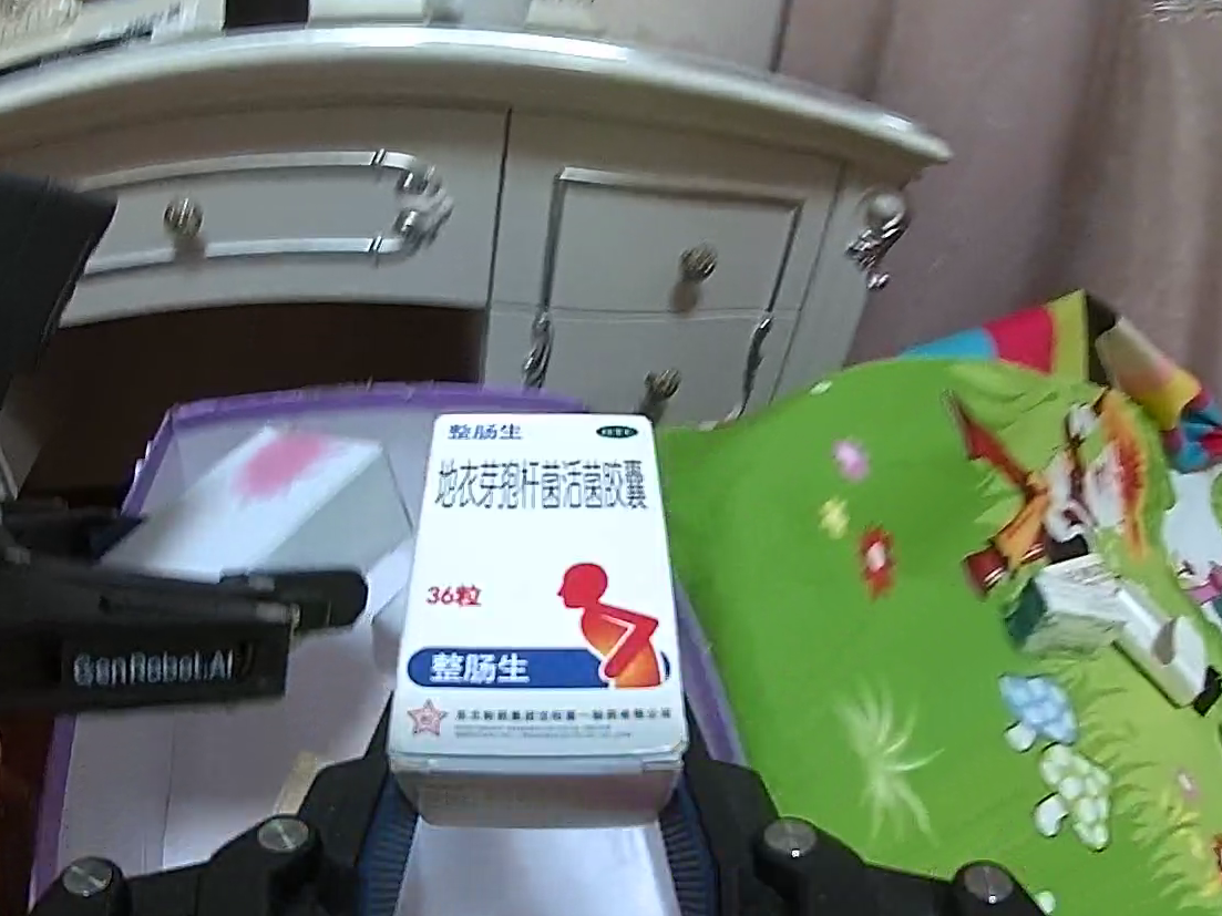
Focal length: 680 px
(1) Is the white medicine box small enough across to fit a 0.7 inches opening?
A. No
B. Yes
Solution: A
(2) Okay, and how long is the white medicine box? A rough figure will do.
Solution: 3 inches
(3) Distance from camera: which is greater, the white medicine box or the green cartoon play mat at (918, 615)?
A. the white medicine box
B. the green cartoon play mat
Solution: B
(4) What is the distance between the green cartoon play mat and the white medicine box at (542, 604), measured point to point?
A. 7 inches
B. 3 inches
C. 10 inches
D. 5 inches
Solution: C
